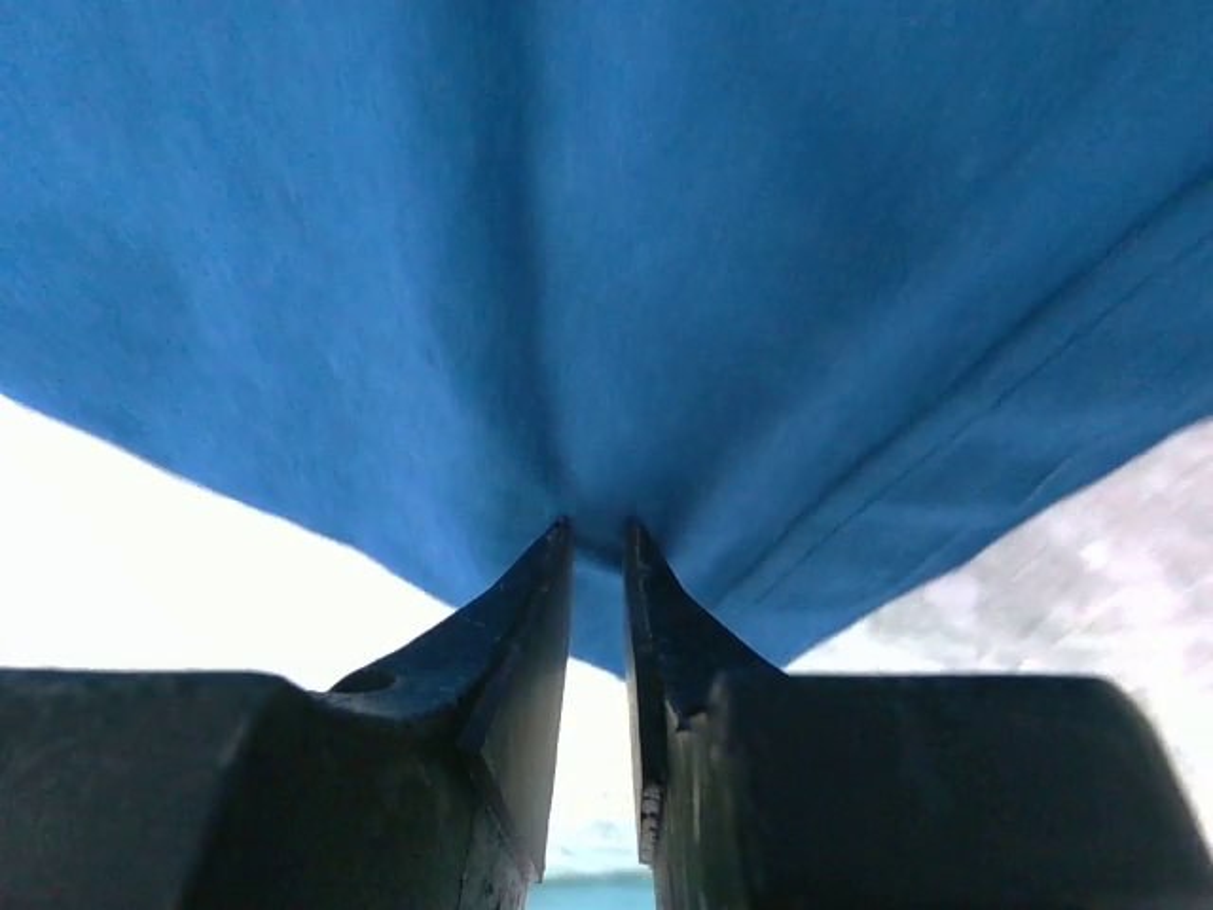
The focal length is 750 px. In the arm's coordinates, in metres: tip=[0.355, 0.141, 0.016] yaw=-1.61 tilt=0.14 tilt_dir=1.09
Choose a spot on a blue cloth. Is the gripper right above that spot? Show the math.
Blue cloth: pixel (815, 285)
Where the gripper would land: (596, 534)
Gap right in the image ≈ 0.033 m
Gap up in the image ≈ 0.060 m
Image right, in the arm's axes = (cos(yaw), sin(yaw)) = (cos(-1.61), sin(-1.61)) = (-0.039, -0.999)
Image up, in the arm's axes = (-sin(yaw), cos(yaw)) = (0.999, -0.039)
Move = gap right · image right + gap up · image up = 0.033 · (-0.039, -0.999) + 0.060 · (0.999, -0.039) = (0.059, -0.035) m
Target = tip + move = (0.355, 0.141) + (0.059, -0.035) = (0.414, 0.106) m
Length of the move = √(0.059² + (-0.035)²) = 0.069 m
Lined up (within 0.02 m)? 0.069 ≥ 0.02, so no
